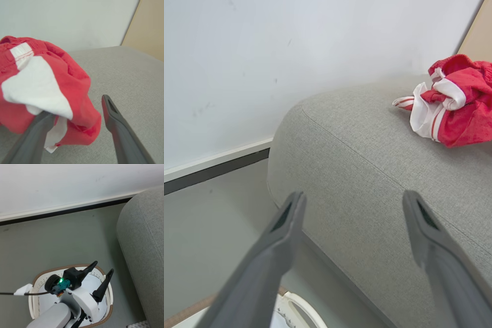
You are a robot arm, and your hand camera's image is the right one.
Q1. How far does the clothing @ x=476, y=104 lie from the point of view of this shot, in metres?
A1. Maybe 0.33 metres.

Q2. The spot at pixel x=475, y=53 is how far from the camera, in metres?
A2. Approximately 1.04 metres.

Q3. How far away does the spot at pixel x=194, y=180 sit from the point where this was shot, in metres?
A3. The camera is 0.67 metres from the spot at pixel x=194, y=180.

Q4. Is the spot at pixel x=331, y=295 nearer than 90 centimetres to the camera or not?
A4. Yes.

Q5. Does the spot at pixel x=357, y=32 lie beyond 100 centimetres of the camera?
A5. No.

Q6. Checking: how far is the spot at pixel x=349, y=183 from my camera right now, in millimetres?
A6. 377 millimetres, roughly.

